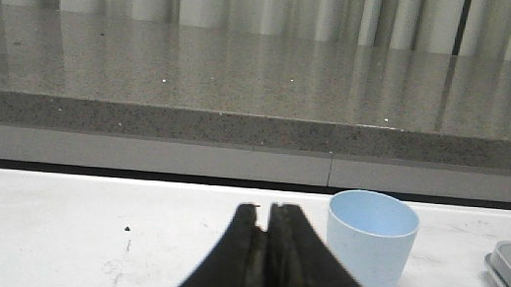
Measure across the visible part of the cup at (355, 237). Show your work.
Physical size ≈ 6.7 cm
Edge pixels: (326, 226), (406, 257)
Size in the image = √((406 − 326)² + (257 − 226)²) = 86 px
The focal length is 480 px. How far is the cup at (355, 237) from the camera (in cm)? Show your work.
Distance = focal length × physical size ÷ size in the image = 480 × 6.7 ÷ 86 = 37.4 cm
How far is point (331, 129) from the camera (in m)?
0.580
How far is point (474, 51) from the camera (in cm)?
121.7
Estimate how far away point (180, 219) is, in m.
0.516
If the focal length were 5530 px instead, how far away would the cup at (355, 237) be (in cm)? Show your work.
Distance = focal length × physical size ÷ size in the image = 5530 × 6.7 ÷ 86 = 430.8 cm
